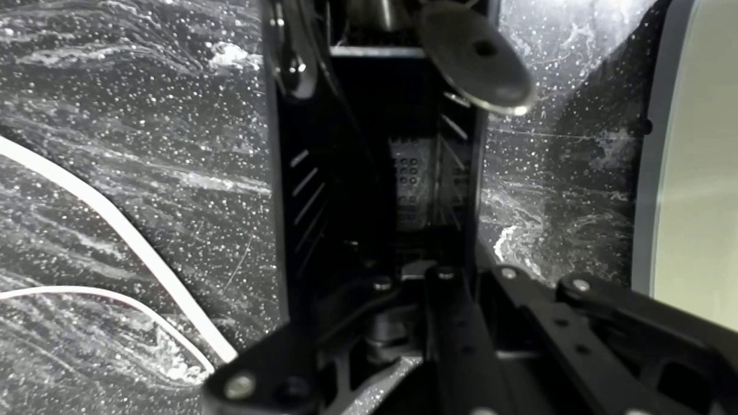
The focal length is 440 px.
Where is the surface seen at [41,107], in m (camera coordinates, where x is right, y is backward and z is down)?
(-0.199, -0.268, -0.061)

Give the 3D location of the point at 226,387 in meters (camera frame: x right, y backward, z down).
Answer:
(-0.027, -0.084, 0.034)

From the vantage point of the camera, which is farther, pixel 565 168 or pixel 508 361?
pixel 565 168

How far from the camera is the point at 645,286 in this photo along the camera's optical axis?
0.259 m

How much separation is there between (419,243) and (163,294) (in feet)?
0.656

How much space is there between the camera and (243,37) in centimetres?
24.6

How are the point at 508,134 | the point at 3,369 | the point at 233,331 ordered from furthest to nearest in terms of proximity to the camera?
the point at 3,369
the point at 233,331
the point at 508,134

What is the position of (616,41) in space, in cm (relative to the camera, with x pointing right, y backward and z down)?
(13.0, -23.1, -8.7)

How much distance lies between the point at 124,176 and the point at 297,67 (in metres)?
0.205

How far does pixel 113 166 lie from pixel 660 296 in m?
0.347

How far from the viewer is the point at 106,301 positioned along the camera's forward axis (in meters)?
0.307

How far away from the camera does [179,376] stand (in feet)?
1.056

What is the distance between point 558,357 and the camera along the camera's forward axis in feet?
0.285

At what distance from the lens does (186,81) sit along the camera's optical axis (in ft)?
0.839

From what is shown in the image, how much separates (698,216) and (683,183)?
0.023 meters

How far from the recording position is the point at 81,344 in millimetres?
321

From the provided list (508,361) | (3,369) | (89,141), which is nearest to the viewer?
(508,361)

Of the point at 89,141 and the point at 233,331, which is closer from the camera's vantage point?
the point at 89,141

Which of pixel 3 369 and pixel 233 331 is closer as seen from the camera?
pixel 233 331

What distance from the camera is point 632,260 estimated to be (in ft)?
0.874

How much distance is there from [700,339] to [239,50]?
0.241 metres

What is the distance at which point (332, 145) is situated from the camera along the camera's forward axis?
141 millimetres

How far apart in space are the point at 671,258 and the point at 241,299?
27.0cm
